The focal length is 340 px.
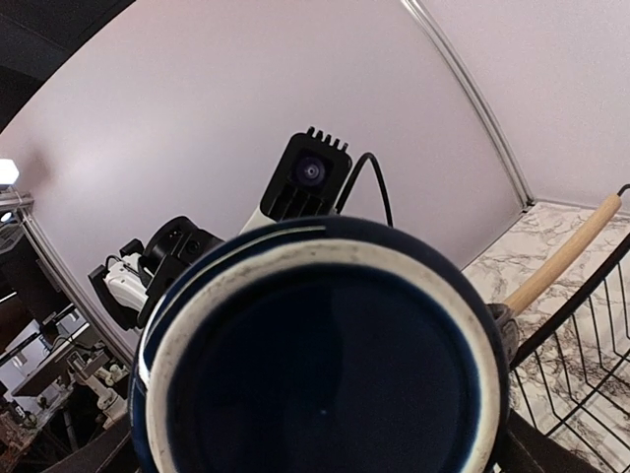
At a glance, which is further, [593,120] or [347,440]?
[593,120]

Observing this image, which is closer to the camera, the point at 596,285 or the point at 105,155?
the point at 596,285

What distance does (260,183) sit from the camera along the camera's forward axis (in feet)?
2.203

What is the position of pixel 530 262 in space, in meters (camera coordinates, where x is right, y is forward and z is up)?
(0.419, 0.542, -0.053)

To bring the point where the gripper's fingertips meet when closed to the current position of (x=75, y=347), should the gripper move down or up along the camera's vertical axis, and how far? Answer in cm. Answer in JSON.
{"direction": "down", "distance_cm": 28.0}

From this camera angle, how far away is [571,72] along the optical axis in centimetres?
40.1

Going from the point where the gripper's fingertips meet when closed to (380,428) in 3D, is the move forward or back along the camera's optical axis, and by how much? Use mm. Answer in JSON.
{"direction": "back", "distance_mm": 23}

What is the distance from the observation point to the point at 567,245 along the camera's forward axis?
241 millimetres

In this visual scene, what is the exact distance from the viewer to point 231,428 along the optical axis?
6.8 centimetres

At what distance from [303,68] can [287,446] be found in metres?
0.697

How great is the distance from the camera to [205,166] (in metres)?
0.652

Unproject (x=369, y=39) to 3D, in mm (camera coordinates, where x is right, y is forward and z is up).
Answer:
(137, 652, 425)

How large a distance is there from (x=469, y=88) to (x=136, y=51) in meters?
0.751

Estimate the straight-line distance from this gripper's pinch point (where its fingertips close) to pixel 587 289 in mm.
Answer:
296

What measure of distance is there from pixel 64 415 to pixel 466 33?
13.757 ft

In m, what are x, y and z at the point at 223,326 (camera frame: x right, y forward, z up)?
(-0.017, 0.065, -0.018)

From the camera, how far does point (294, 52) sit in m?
0.638

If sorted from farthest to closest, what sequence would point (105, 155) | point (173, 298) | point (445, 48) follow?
point (445, 48)
point (105, 155)
point (173, 298)

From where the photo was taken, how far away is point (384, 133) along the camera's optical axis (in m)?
0.689

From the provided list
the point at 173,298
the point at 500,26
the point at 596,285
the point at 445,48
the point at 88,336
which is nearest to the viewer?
the point at 173,298

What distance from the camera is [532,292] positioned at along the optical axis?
23.8cm

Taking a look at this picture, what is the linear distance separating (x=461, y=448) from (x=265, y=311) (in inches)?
2.22

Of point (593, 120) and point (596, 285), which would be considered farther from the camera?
point (593, 120)

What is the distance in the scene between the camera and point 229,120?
0.644 meters

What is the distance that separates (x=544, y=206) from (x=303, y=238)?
79.7cm

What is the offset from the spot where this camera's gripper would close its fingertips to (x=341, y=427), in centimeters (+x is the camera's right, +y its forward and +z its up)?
(0.7, -2.2, 0.6)

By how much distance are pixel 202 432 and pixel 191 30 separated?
2.459ft
